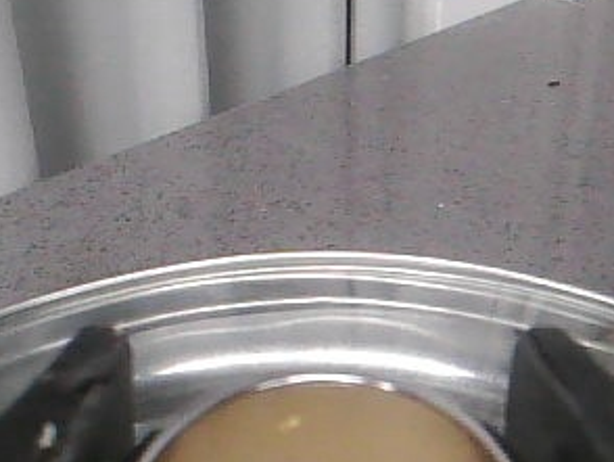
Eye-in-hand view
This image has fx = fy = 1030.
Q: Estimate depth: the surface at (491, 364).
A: Roughly 21.6 cm
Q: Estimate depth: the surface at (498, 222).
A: Roughly 50.2 cm
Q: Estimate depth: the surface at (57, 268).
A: Roughly 46.3 cm
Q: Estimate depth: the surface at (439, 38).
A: Roughly 69.0 cm
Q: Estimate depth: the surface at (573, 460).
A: Roughly 9.4 cm
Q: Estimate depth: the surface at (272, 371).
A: Roughly 21.9 cm
